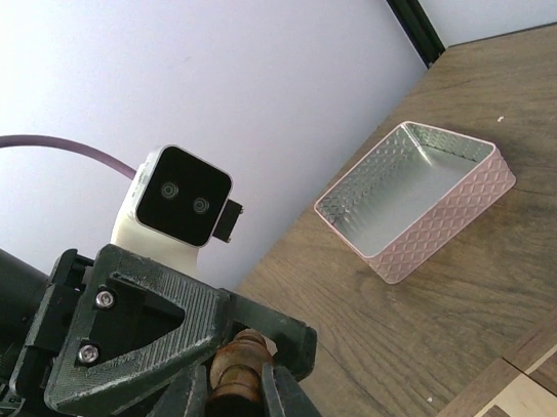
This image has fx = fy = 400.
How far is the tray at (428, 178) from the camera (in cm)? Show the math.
Actual size ≈ 19.0 cm
Edge pixels: (350, 246), (475, 138)
Size in the image = √((475 − 350)² + (246 − 138)²) = 165 px
Depth = focal length × actual size / size in the image = 400 × 19.0 / 165 = 46.1 cm
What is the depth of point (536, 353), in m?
0.28
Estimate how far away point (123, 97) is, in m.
0.61
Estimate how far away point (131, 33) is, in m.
0.59
